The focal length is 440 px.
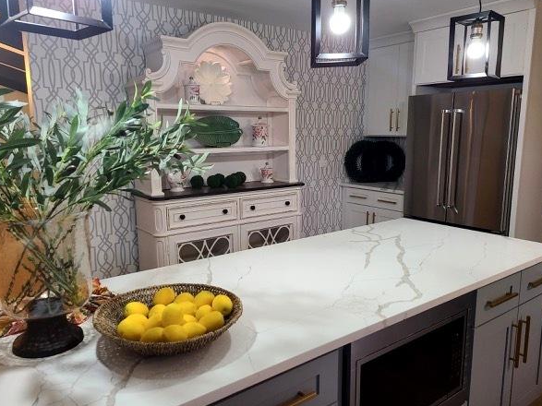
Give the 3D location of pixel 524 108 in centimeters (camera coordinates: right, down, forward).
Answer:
(180, -67, 307)

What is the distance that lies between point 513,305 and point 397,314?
0.82 meters

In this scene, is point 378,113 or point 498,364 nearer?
point 498,364

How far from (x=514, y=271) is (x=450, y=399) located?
1.79 ft

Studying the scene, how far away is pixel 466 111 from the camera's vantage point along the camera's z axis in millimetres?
3256

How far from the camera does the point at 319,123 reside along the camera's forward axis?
4413mm

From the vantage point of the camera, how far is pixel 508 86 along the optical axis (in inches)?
142

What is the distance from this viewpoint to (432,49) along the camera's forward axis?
364 centimetres

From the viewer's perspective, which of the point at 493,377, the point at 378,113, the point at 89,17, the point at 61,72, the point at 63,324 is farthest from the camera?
the point at 378,113

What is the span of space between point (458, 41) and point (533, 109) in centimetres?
75

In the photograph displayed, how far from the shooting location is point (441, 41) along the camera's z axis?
3.56 meters

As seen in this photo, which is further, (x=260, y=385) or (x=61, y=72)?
(x=61, y=72)

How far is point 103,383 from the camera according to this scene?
36.8 inches

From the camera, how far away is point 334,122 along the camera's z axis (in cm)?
452

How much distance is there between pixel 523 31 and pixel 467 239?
1.89 m

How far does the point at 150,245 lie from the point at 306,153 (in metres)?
1.89

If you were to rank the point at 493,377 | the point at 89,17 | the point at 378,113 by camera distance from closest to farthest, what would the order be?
the point at 89,17 → the point at 493,377 → the point at 378,113

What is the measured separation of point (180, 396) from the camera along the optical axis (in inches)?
35.0

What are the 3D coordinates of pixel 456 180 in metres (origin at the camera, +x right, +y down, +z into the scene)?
(1.44, -0.18, 3.38)

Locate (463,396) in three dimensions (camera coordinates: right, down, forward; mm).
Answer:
(730, 731, 1650)

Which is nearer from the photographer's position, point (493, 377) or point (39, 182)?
point (39, 182)

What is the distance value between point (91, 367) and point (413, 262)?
1.23m

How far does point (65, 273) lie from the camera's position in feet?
3.33
